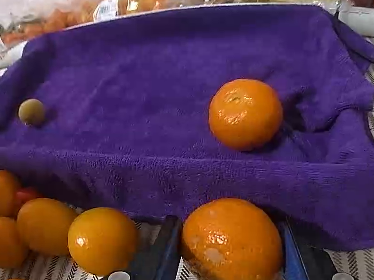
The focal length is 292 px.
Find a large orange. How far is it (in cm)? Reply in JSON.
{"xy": [233, 246], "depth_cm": 9.6}
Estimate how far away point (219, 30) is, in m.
0.272
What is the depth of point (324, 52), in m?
0.195
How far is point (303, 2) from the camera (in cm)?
25.8
